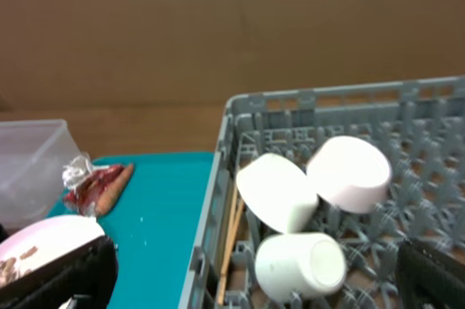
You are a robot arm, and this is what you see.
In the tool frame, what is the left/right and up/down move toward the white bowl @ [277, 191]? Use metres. 0.025 m to the right, 0.129 m down.
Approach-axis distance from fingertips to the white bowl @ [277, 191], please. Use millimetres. 230 mm.
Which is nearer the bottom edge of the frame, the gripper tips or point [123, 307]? Point [123, 307].
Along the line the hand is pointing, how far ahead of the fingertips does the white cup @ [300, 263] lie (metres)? 0.138 m.
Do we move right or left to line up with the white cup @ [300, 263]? Right.
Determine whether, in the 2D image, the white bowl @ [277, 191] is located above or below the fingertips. Above.
